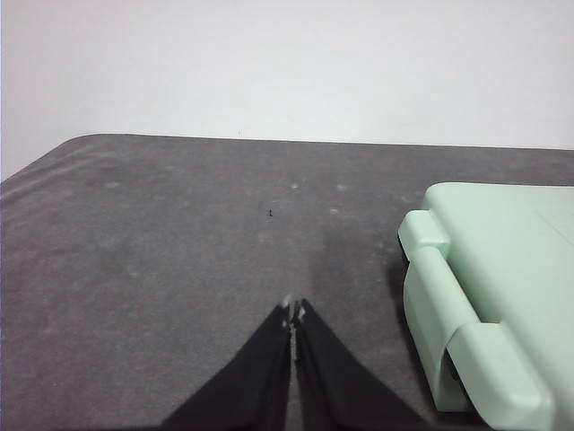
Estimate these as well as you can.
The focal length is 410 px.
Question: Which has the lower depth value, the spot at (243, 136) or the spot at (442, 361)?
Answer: the spot at (442, 361)

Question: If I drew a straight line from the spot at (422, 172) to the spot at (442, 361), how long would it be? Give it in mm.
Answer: 417mm

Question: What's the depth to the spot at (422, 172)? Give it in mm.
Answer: 604mm

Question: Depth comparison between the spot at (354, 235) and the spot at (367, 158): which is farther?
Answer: the spot at (367, 158)

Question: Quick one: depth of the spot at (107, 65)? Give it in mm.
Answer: 650mm

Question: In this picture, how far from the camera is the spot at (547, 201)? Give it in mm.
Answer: 320mm

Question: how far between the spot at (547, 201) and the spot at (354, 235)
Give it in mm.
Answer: 180mm

